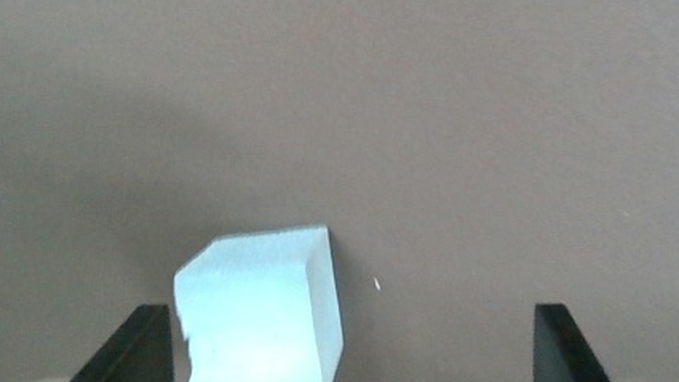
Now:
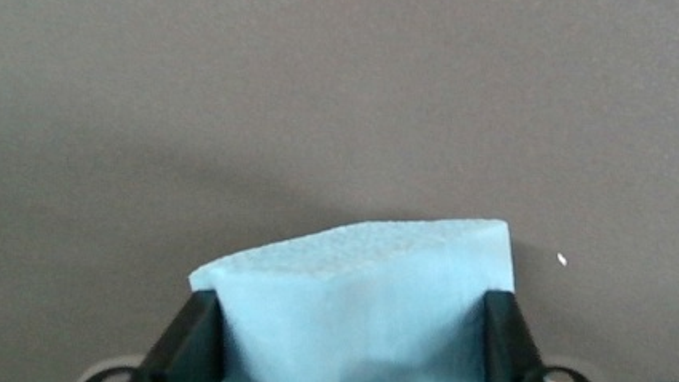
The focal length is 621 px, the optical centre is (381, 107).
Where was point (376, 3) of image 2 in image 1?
[274, 123]
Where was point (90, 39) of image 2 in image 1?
[93, 125]
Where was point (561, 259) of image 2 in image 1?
[375, 282]
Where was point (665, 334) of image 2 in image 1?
[432, 338]
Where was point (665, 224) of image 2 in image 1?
[438, 273]
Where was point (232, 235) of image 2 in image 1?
[174, 256]
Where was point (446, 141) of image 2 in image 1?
[310, 211]
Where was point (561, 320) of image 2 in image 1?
[371, 324]
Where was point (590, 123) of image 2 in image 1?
[398, 208]
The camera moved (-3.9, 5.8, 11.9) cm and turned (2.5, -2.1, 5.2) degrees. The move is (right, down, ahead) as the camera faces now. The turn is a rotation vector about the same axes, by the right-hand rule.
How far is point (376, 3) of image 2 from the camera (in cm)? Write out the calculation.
Match in image 1: (274, 123)
Lens distortion: small
Corrected for the turn = (274, 123) rotated by (-2.5, 2.1, -5.2) degrees = (300, 159)
Shift in y = 159 - 3 = 156 px
Pixels from centre = 159 - 107 = 52 px
Depth = (focal length · move down - pixels from centre · move ahead) / shift = (621 · 5.8 - 52 · 11.9) / 156 = (3601.8 - 618.8) / 156 = 2983 / 156 = 19.1 cm
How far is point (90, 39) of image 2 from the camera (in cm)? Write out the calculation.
Match in image 1: (93, 125)
Lens distortion: small
Corrected for the turn = (93, 125) rotated by (-2.5, 2.1, -5.2) degrees = (123, 176)
Shift in y = 176 - 39 = 137 px
Pixels from centre = 176 - 107 = 69 px
Depth = (focal length · move down - pixels from centre · move ahead) / shift = (621 · 5.8 - 69 · 11.9) / 137 = (3601.8 - 821.1) / 137 = 2780.7 / 137 = 20.3 cm
